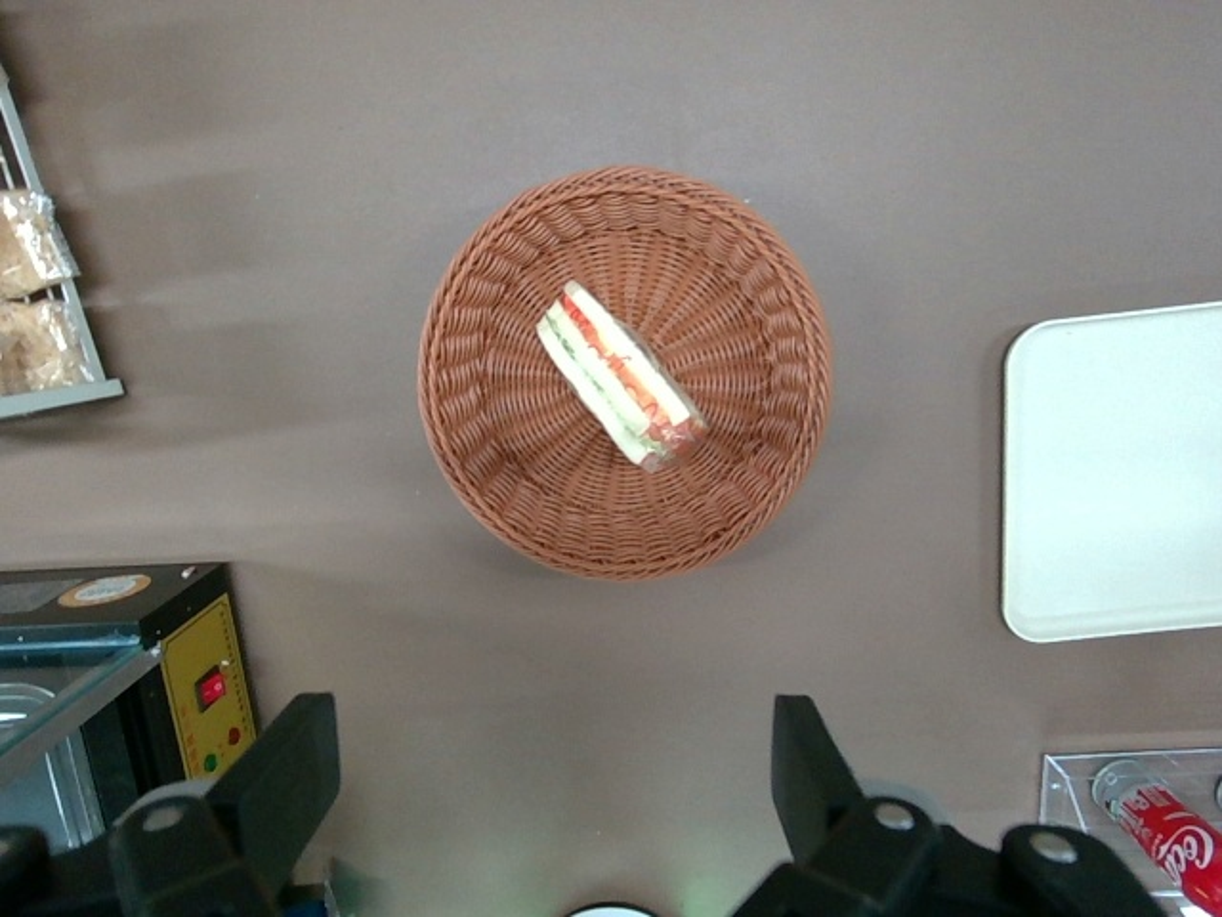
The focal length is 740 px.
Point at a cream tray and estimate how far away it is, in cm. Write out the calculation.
Location: (1119, 480)
Opposite edges: (1111, 314), (1111, 635)
Span in pixels = 635 - 314 = 321 px
Actual span: about 26.4 cm
Depth = focal length * actual span / span in pixels = 740 * 26.4 / 321 = 60.9 cm
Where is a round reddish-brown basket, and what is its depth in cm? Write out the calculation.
Location: (499, 440)
Opposite edges: (419, 374), (831, 374)
Span in pixels = 831 - 419 = 412 px
Actual span: about 29.2 cm
Depth = focal length * actual span / span in pixels = 740 * 29.2 / 412 = 52.4 cm
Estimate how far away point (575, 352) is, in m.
0.505
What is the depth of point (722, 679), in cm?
64.0
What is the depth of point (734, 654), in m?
0.634
